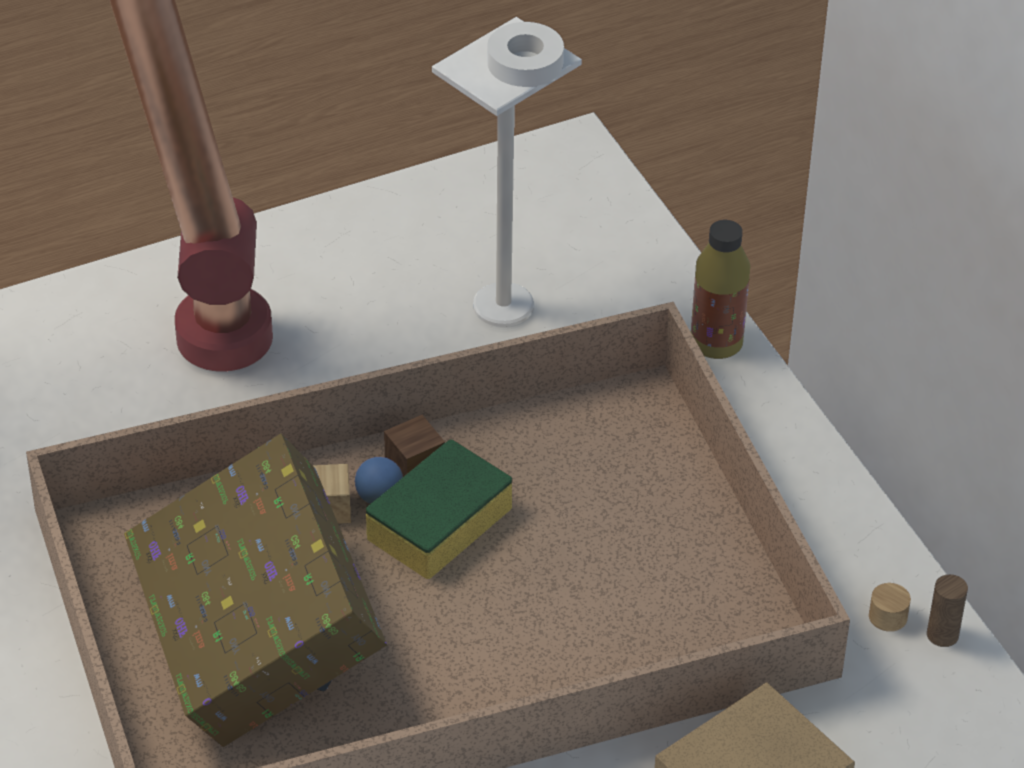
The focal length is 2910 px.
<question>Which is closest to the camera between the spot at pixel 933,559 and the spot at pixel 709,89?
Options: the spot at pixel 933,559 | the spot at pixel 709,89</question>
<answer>the spot at pixel 933,559</answer>
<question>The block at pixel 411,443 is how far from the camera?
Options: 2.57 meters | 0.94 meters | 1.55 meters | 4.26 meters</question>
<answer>2.57 meters</answer>
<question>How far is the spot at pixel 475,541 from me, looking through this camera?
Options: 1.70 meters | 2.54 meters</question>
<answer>2.54 meters</answer>
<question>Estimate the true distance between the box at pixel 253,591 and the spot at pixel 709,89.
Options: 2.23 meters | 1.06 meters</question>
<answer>2.23 meters</answer>
